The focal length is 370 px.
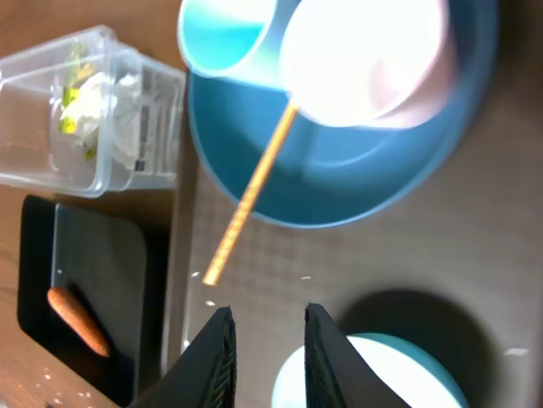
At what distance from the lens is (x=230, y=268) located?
0.325 m

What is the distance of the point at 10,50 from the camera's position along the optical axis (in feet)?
1.925

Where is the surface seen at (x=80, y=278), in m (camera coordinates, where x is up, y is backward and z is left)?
(-0.097, -0.470, 0.248)

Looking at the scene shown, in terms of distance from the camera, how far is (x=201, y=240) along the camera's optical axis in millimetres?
345

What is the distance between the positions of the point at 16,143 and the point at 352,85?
1.666ft

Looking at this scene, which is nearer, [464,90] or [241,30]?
[464,90]

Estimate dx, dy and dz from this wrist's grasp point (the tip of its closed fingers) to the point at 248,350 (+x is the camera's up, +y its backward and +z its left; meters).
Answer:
(-0.091, -0.219, 0.017)

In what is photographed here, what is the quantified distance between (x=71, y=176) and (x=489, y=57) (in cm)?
46.9

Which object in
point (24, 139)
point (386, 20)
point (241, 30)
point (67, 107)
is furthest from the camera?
point (24, 139)

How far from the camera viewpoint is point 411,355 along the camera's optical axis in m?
0.202

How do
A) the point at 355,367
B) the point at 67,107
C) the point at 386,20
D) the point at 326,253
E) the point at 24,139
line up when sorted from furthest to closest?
the point at 24,139 > the point at 67,107 > the point at 326,253 > the point at 386,20 > the point at 355,367

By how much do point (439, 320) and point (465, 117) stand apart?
125 millimetres

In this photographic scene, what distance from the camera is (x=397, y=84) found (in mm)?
155

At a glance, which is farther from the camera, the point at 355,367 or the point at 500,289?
the point at 500,289

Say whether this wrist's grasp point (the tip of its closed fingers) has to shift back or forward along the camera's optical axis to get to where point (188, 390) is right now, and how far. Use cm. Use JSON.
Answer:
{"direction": "back", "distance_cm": 3.6}

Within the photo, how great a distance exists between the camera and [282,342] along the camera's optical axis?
0.295 m

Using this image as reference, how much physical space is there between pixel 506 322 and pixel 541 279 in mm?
31

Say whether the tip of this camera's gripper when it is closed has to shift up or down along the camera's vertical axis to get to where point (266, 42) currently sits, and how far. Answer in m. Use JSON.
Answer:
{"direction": "up", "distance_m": 0.123}

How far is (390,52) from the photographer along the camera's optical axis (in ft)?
0.508

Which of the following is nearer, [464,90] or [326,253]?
[464,90]

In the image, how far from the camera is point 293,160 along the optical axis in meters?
0.283

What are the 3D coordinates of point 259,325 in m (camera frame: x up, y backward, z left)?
(-0.102, -0.307, 0.010)

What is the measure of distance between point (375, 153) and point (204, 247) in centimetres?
17.9

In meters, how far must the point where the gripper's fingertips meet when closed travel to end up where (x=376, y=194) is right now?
0.148

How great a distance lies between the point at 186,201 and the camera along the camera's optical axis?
1.138ft

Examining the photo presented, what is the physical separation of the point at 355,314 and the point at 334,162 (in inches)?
4.27

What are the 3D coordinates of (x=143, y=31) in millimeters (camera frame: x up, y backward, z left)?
(188, -394, 140)
